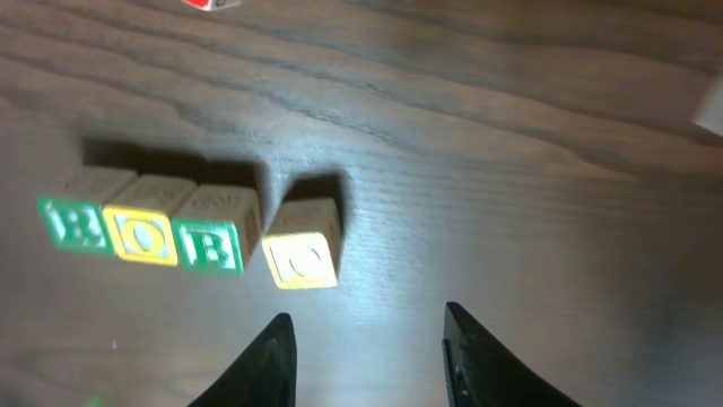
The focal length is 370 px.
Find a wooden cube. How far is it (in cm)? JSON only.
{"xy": [137, 213], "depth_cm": 15.9}
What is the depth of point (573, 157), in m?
0.16
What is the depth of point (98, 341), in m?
0.26
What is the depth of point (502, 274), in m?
0.20
